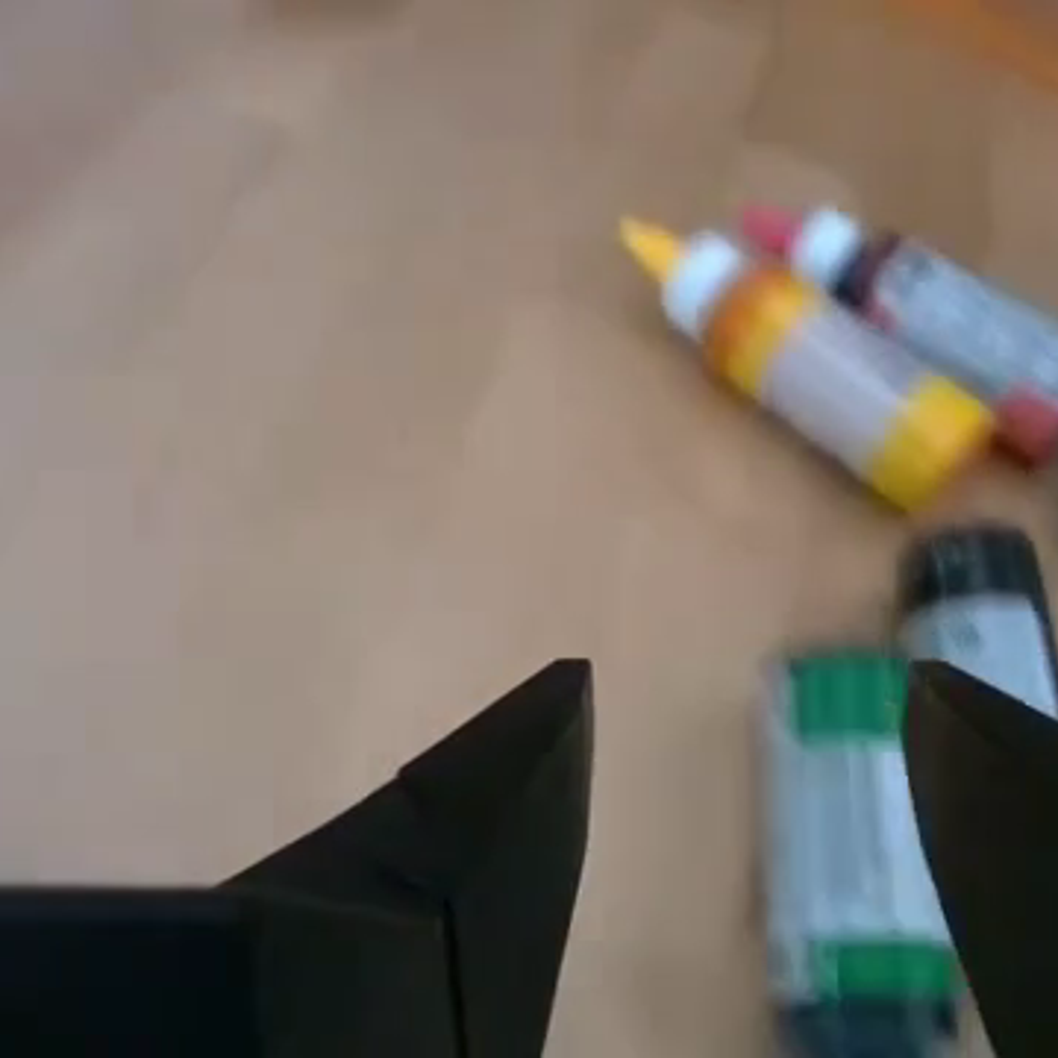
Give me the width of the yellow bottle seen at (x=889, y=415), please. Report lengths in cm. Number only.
3.3

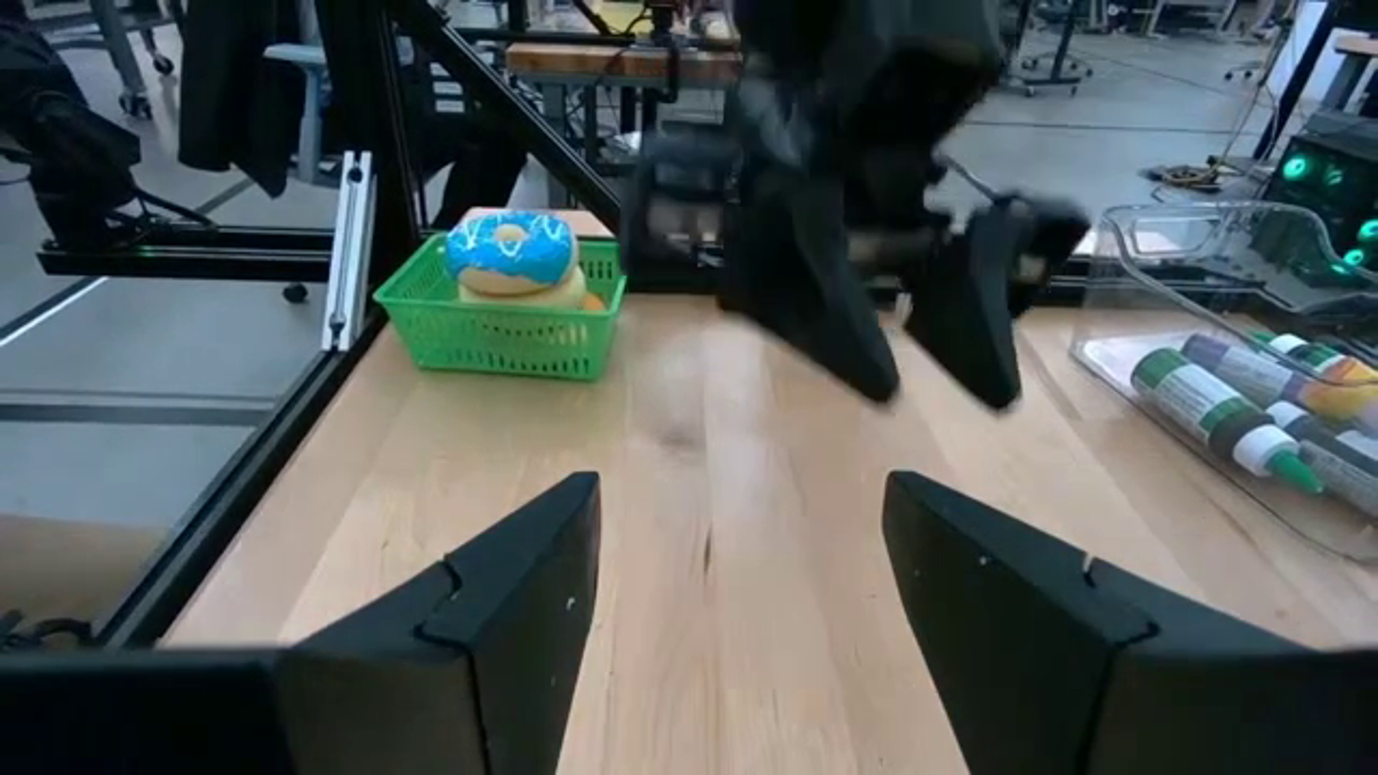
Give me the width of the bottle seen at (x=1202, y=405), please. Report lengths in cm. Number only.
3.3

